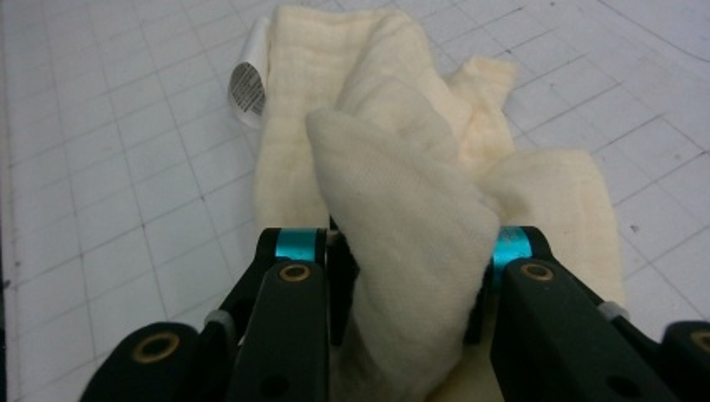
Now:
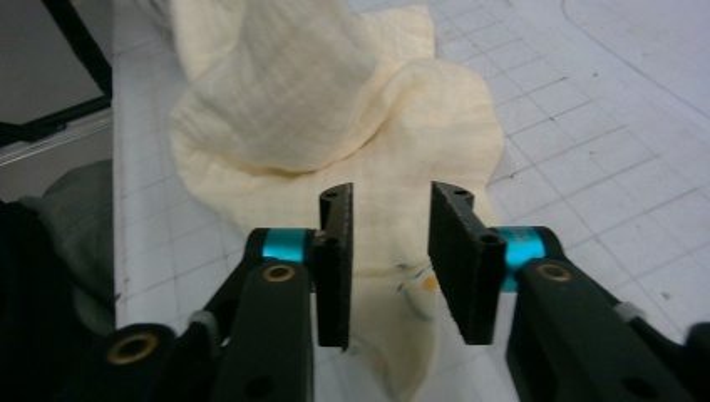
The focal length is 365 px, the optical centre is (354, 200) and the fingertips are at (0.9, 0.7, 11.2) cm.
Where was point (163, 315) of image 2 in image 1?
[64, 301]
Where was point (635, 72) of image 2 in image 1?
[593, 1]
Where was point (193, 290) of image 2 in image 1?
[105, 268]
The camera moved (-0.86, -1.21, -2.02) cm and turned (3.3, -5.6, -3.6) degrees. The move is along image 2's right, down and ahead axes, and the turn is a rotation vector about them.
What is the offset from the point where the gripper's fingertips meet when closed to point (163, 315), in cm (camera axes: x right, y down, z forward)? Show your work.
Same point in image 1: (64, 301)
Lens distortion: small
Without the rotation = (64, 301) rotated by (-3.3, 5.6, 3.6) degrees = (108, 300)
Shift in x = 108 - 163 = -55 px
Pixels from centre = 108 - 354 = -246 px
Depth = (focal length * move right - pixels from centre * move ahead) / shift = (365 * (-0.86) - (-246) * (-2.02)) / (-55) = (-313.9 - 496.92) / (-55) = -810.82 / (-55) = 14.7 cm
Right of the camera = (x - centre x) * depth / focal length = (163 - 354) * 14.7 / 365 = -7.7 cm
Down from the camera = (y - centre y) * depth / focal length = (315 - 200) * 14.7 / 365 = 4.6 cm
From the fingertips = (right, down, depth) - fingertips = (-7.7, 4.6, 14.7) - (0.9, 0.7, 11.2) = (-8.6, 3.9, 3.5) cm
Between the fingers? no
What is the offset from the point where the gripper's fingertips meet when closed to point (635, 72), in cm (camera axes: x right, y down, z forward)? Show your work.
Same point in image 1: (593, 1)
Lens distortion: small
Without the rotation = (593, 1) rotated by (-3.3, 5.6, 3.6) degrees = (652, 31)
Shift in y = 31 - 72 = -41 px
Pixels from centre = 31 - 200 = -169 px
Depth = (focal length * move down - pixels from centre * move ahead) / shift = (365 * (-1.21) - (-169) * (-2.02)) / (-41) = (-441.65 - 341.38) / (-41) = -783.03 / (-41) = 19.1 cm
Right of the camera: about 14.9 cm
Down from the camera: about -6.8 cm
From the fingertips = (right, down, depth) - fingertips = (14.9, -6.8, 19.1) - (0.9, 0.7, 11.2) = (14.0, -7.5, 7.9) cm
Between the fingers? no
